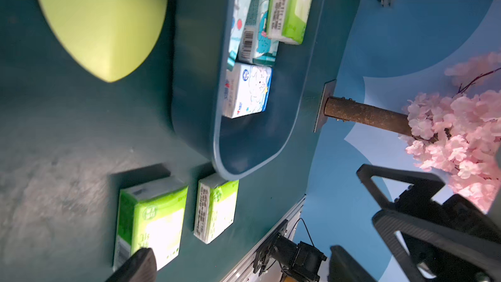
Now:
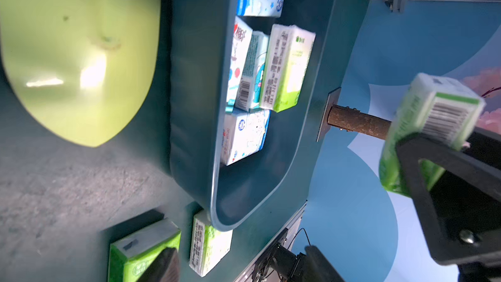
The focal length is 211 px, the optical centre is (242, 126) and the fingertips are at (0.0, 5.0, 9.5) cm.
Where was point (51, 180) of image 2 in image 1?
[67, 107]
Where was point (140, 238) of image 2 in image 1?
[149, 188]
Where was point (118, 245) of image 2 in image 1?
[128, 190]
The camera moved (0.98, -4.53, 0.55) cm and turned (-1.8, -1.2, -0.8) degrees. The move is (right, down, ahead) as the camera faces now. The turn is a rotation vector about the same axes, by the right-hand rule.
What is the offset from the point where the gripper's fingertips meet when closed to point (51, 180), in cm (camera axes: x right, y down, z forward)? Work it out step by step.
Match in image 1: (67, 107)
Lens distortion: small
With the camera's turn undone = (67, 107) rotated by (1.8, 1.2, 0.8) degrees = (74, 98)
Disparity in y = 98 - 180 = -82 px
Pixels from centre = 98 - 126 = -28 px
Depth = (focal length · move down - pixels from centre · move ahead) / disparity = (211 · (-4.53) - (-28) · 0.55) / (-82) = (-955.83 - (-15.4)) / (-82) = -940.43 / (-82) = 11.5 cm
Right of the camera ≈ -10.5 cm
Down from the camera ≈ 2.7 cm
From the fingertips = (right, down, depth) - fingertips = (-10.5, 2.7, 11.5) - (0.0, 5.0, 9.5) = (-10.5, -2.3, 2.0) cm
Between the fingers? no
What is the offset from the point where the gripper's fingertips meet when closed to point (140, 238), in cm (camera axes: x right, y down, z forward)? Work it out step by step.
Match in image 1: (149, 188)
Lens distortion: small
With the camera's turn undone = (149, 188) rotated by (1.8, 1.2, 0.8) degrees = (154, 179)
Disparity in y = 179 - 238 = -59 px
Pixels from centre = 179 - 126 = 53 px
Depth = (focal length · move down - pixels from centre · move ahead) / disparity = (211 · (-4.53) - 53 · 0.55) / (-59) = (-955.83 - 29.15) / (-59) = -984.98 / (-59) = 16.7 cm
Right of the camera ≈ -8.1 cm
Down from the camera ≈ 8.3 cm
From the fingertips = (right, down, depth) - fingertips = (-8.1, 8.3, 16.7) - (0.0, 5.0, 9.5) = (-8.1, 3.3, 7.2) cm
Between the fingers? no
